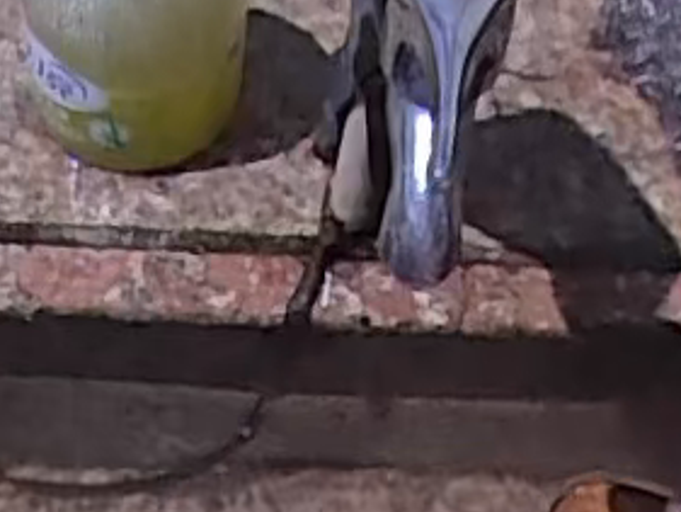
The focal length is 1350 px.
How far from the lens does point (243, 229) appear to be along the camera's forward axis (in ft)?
1.747

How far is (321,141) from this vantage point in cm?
54.4

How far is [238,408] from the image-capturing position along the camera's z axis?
0.601 meters

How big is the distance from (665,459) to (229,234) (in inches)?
9.16

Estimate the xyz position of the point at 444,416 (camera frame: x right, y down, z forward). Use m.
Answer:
(0.044, 0.069, 0.602)

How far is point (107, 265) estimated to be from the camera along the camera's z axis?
516 mm

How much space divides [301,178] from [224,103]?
0.145 ft

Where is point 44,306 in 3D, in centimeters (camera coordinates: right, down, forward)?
(-11.3, 2.0, 50.7)

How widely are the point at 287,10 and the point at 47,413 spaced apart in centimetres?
21.0

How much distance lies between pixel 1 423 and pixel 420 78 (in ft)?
1.176

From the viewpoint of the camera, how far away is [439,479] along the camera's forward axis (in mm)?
638

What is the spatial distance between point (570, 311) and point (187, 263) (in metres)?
0.144

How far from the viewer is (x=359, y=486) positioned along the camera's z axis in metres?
0.635

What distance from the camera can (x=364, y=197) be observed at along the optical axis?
507 millimetres

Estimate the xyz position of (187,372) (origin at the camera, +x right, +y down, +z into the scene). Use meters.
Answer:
(-0.065, 0.050, 0.574)

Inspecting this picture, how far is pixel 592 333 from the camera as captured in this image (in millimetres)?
529

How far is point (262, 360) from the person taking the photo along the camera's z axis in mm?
559

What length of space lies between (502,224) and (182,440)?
0.184 m
